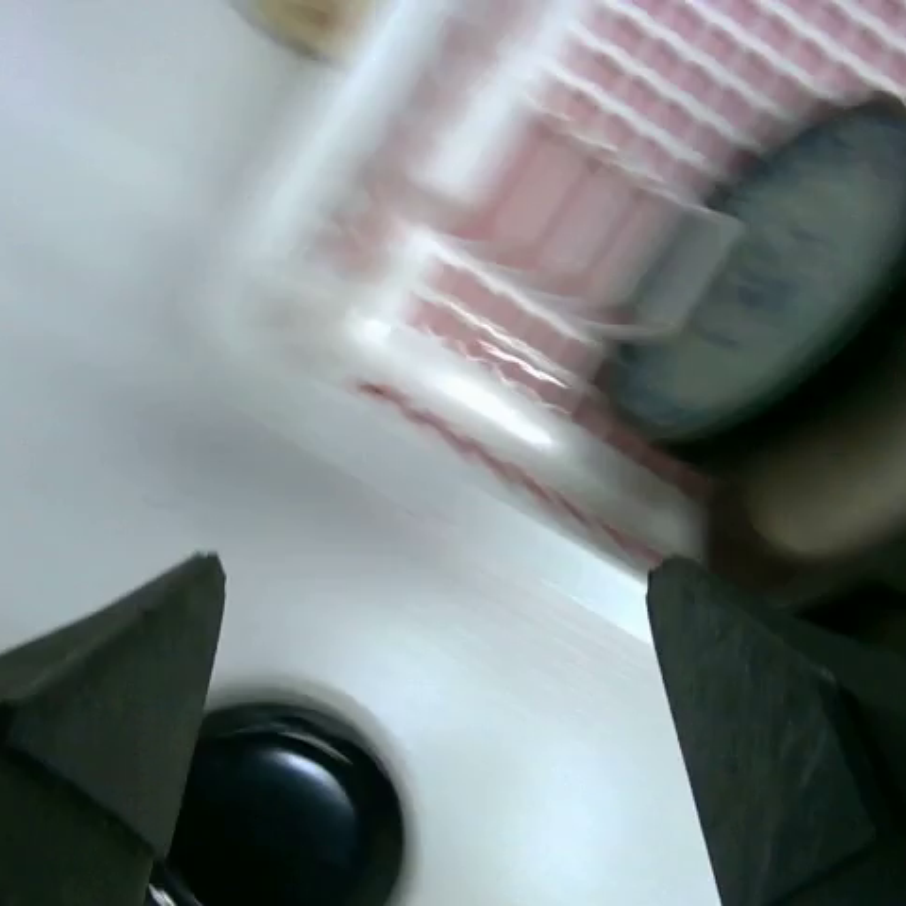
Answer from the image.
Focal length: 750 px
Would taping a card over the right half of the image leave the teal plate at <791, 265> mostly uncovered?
no

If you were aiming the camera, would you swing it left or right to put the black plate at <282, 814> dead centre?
left

